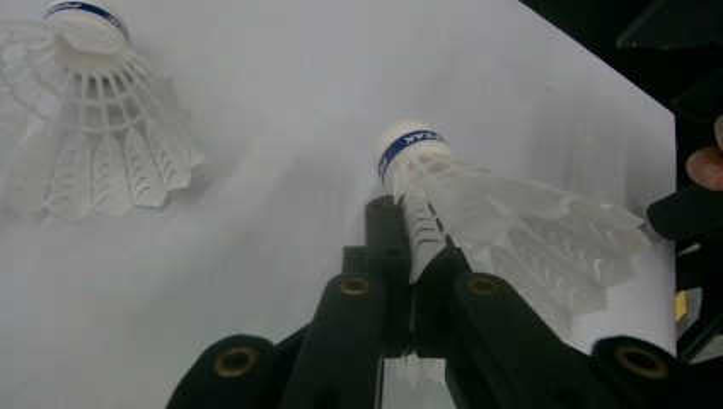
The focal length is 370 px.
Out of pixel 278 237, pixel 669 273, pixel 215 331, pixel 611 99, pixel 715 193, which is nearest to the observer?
pixel 215 331

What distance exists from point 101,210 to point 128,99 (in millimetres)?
45

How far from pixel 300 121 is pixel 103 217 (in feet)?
0.281

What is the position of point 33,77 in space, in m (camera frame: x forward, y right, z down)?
(0.134, -0.120, -0.046)

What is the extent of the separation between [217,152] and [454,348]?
0.389 ft

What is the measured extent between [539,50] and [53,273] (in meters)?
0.304

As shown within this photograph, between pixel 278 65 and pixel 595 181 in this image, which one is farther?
pixel 595 181

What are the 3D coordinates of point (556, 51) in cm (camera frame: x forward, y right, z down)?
(27.5, 14.6, -11.4)

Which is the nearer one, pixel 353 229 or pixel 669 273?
pixel 353 229

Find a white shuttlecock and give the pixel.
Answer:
(503, 205)

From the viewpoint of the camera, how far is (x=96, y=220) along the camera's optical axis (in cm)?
12.2

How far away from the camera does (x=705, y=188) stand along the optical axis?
0.588 ft

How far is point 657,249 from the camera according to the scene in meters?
0.217

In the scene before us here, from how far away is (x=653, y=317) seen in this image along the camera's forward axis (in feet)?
0.633

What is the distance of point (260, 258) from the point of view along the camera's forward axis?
0.445ft

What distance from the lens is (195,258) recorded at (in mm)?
128

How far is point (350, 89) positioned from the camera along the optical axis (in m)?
0.188

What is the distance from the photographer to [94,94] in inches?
5.44
